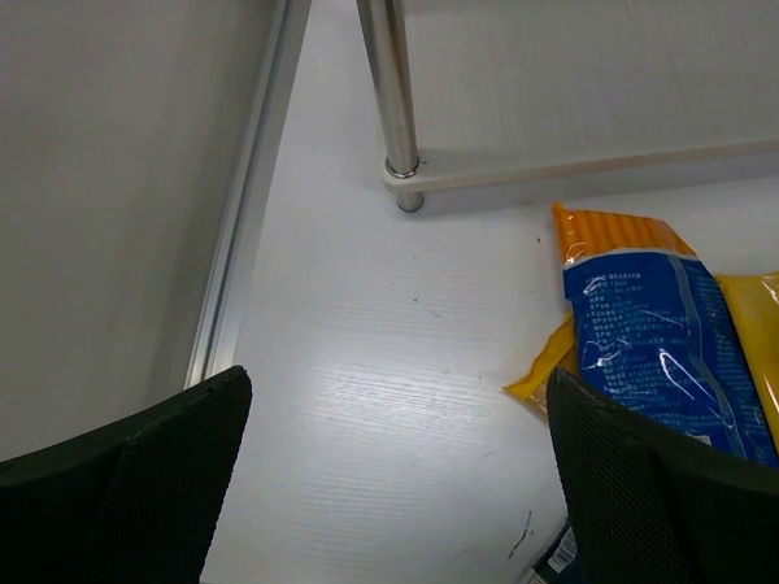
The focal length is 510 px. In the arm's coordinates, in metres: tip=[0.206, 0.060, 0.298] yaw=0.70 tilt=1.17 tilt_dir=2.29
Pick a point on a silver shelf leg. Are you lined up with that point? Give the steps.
Silver shelf leg: pixel (394, 104)
Where the gripper would land if it went straight down: (427, 433)
Offset right in the image ≈ -0.017 m
Offset up in the image ≈ 0.205 m
Image right, in the arm's axes = (cos(yaw), sin(yaw)) = (cos(0.70), sin(0.70)) = (0.765, 0.644)
Image up, in the arm's axes = (-sin(yaw), cos(yaw)) = (-0.644, 0.765)
Move = offset right × image right + offset up × image up = -0.017 × (0.765, 0.644) + 0.205 × (-0.644, 0.765) = (-0.145, 0.146) m
New position = tip + move = (0.206, 0.060) + (-0.145, 0.146) = (0.061, 0.206) m
Distance to move = √((-0.145)² + 0.146²) = 0.206 m
Lined up (within 0.02 m)? 0.206 ≥ 0.02, so no
